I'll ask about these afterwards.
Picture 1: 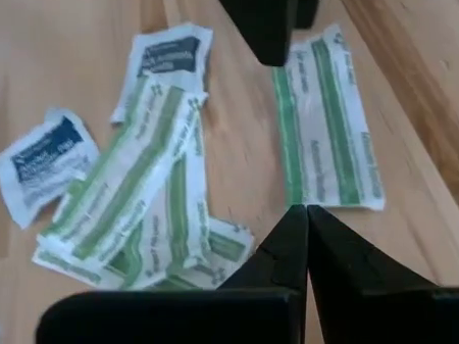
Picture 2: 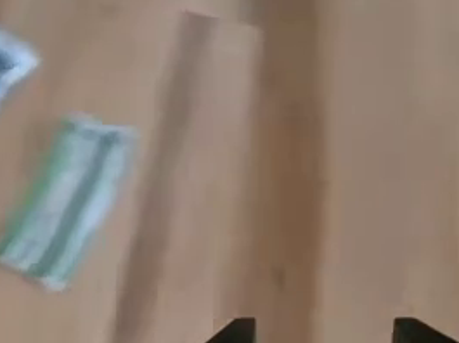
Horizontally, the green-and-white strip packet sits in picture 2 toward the left.
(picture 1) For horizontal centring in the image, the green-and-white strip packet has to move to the left.
